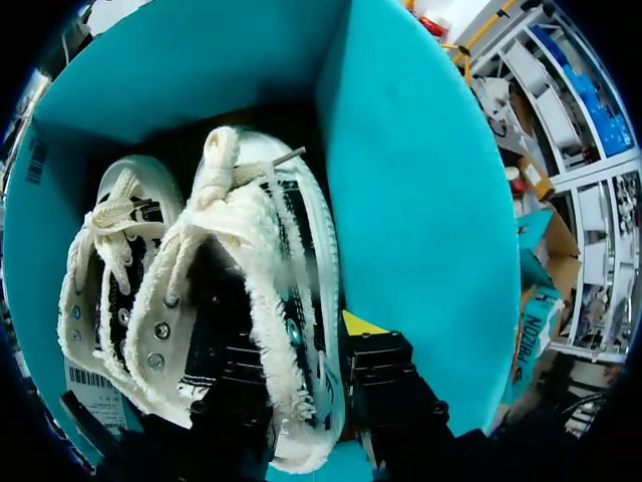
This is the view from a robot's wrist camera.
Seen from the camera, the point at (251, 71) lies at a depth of thirteen centimetres.
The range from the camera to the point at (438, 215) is six centimetres.
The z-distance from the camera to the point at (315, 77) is fifteen centimetres.
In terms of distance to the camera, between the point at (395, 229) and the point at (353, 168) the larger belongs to the point at (353, 168).
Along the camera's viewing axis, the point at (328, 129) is fifteen centimetres out.
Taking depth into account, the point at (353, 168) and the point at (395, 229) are five centimetres apart.
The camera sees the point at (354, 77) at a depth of nine centimetres.
